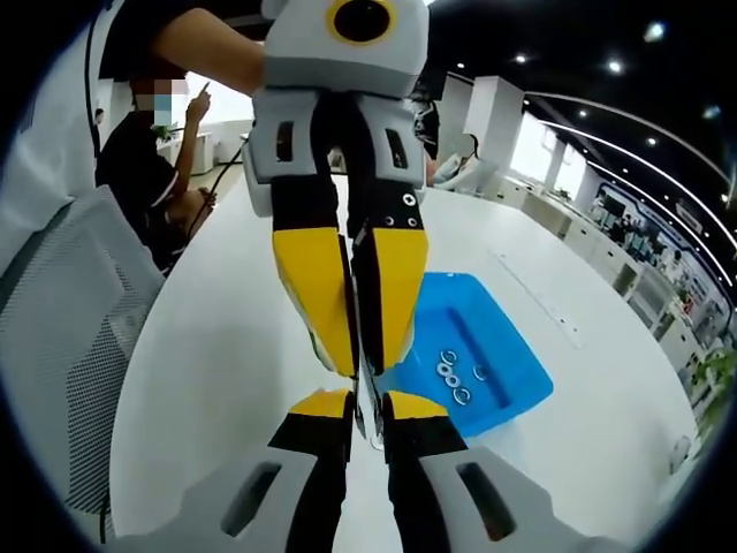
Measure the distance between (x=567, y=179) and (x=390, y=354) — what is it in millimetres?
6670

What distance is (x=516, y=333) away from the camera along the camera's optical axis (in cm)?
20.2

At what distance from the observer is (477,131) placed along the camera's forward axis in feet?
11.219

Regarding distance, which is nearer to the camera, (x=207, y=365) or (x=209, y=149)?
(x=207, y=365)

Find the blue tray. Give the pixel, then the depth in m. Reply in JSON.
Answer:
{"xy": [513, 358], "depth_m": 0.200}

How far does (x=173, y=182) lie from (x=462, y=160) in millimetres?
2311

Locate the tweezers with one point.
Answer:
[371,384]

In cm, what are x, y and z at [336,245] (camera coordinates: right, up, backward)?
(-1.0, 1.1, -7.4)

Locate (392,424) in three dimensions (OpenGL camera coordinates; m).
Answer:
(0.008, -0.050, -0.075)

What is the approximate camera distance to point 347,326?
0.234 ft

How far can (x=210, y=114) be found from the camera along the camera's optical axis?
284.6cm

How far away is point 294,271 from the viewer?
7.0 centimetres

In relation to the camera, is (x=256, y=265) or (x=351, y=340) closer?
(x=351, y=340)

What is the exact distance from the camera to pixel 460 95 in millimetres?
3487

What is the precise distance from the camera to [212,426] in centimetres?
13.1

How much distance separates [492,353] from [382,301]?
0.207m

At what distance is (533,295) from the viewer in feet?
1.216

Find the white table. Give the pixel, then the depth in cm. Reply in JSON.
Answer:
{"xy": [209, 347], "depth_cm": 18.6}

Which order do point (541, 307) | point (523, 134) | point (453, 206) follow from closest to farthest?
point (541, 307) < point (453, 206) < point (523, 134)

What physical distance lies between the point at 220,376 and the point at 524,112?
5969 millimetres
